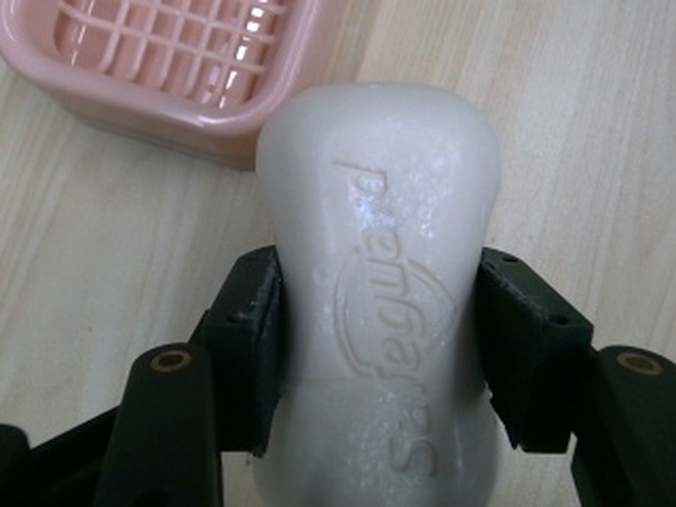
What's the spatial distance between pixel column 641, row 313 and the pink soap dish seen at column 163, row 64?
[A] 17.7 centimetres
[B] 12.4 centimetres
[A]
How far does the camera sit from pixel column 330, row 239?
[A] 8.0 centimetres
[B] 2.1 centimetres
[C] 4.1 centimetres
[A]
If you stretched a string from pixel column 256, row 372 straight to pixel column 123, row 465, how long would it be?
2.4 centimetres
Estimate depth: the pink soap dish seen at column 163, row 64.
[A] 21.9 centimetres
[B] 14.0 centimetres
[B]
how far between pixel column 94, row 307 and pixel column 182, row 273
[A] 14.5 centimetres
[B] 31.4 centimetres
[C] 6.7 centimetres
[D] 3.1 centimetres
[D]
